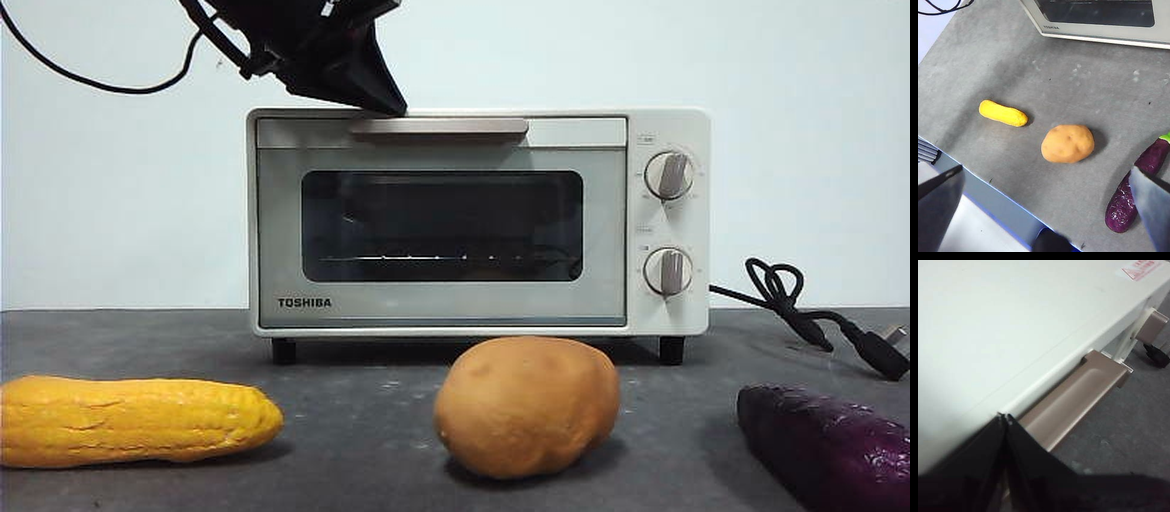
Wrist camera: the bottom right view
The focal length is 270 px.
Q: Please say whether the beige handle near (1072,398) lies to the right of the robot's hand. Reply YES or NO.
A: YES
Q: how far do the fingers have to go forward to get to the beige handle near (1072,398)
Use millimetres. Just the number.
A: 41
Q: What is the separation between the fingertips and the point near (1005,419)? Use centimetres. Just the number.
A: 0.7
